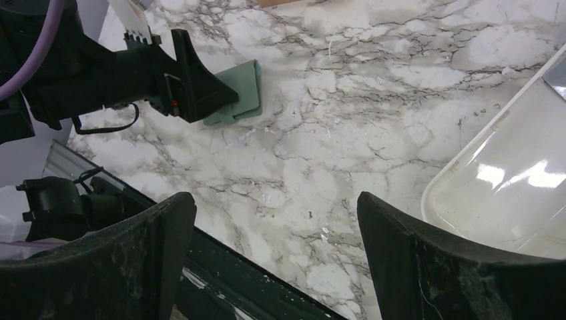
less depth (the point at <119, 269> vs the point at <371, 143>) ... The point at <119, 269>.
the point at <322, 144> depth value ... 14 in.
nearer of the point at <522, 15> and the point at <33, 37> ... The point at <33, 37>.
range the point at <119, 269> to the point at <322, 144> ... 12 in.
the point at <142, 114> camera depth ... 21 in.
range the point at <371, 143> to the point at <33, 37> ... 13 in.
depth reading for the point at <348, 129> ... 14 in.
